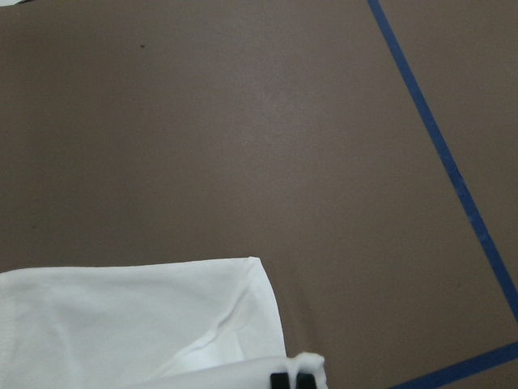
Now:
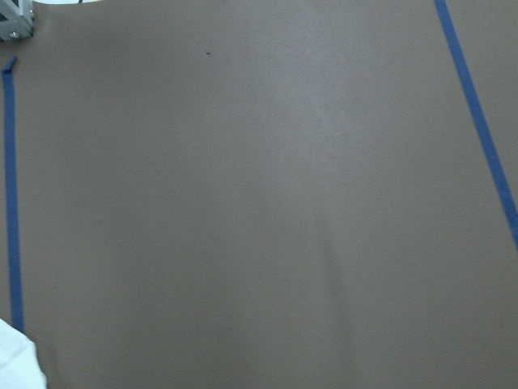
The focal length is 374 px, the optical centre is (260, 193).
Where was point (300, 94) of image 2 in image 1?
[239, 79]
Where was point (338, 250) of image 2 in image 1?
[290, 228]
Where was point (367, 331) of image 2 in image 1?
[327, 308]
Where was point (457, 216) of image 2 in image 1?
[404, 183]
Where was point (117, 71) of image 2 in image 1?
[47, 69]
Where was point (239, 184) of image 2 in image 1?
[182, 171]
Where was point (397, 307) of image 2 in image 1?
[355, 279]
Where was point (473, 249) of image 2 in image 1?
[423, 213]
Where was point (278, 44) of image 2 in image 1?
[213, 33]
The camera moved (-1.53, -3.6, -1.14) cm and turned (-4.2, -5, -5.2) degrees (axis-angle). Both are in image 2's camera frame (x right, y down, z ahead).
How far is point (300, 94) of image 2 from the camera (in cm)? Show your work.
Match in image 1: (239, 79)
Lens distortion: small
With the camera's turn undone = (239, 79) rotated by (4.2, 5, 5.2) degrees = (283, 48)
Shift in y = 48 - 94 = -46 px
Pixels from centre = 48 - 193 = -145 px
Depth = (focal length × move down - pixels from centre × move ahead) / shift = (374 × (-3.6) - (-145) × (-1.14)) / (-46) = (-1346.4 - 165.3) / (-46) = -1511.7 / (-46) = 32.9 cm
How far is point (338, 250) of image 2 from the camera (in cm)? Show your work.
Match in image 1: (290, 228)
Lens distortion: small
With the camera's turn undone = (290, 228) rotated by (4.2, 5, 5.2) degrees = (321, 205)
Shift in y = 205 - 250 = -45 px
Pixels from centre = 205 - 193 = 12 px
Depth = (focal length × move down - pixels from centre × move ahead) / shift = (374 × (-3.6) - 12 × (-1.14)) / (-45) = (-1346.4 - (-13.68)) / (-45) = -1332.72 / (-45) = 29.6 cm
